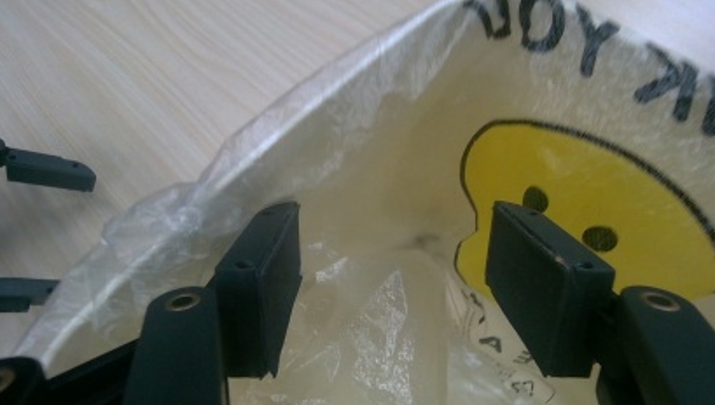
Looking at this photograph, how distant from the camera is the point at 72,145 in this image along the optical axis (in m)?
0.264

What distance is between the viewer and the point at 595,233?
104 millimetres

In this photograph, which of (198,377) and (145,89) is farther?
(145,89)

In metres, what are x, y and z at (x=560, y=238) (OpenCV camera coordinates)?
(0.043, 0.008, 0.080)

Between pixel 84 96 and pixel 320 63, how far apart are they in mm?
176

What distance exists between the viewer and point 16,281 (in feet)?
0.610

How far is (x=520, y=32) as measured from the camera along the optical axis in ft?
0.321

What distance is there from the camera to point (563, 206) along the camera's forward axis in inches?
3.72

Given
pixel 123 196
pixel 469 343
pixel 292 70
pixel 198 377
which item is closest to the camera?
pixel 198 377

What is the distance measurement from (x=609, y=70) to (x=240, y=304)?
99 mm

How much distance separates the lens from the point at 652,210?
0.094m

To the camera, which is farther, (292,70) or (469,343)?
(292,70)

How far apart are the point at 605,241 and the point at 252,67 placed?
0.255 metres

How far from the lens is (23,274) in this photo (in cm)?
23.1

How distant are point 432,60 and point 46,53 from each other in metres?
0.336

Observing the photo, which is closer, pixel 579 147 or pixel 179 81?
pixel 579 147

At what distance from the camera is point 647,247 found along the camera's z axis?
0.098 metres

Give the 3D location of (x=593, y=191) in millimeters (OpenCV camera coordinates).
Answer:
(63, -3, 101)

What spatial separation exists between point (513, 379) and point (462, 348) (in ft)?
0.098

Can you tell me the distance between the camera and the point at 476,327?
0.665 feet

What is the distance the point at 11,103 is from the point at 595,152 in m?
0.371

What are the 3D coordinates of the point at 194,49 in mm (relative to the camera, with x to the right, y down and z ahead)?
(-125, -118, 291)

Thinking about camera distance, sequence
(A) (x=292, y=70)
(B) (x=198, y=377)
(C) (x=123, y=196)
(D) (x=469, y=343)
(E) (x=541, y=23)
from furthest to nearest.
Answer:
(A) (x=292, y=70) → (C) (x=123, y=196) → (D) (x=469, y=343) → (E) (x=541, y=23) → (B) (x=198, y=377)
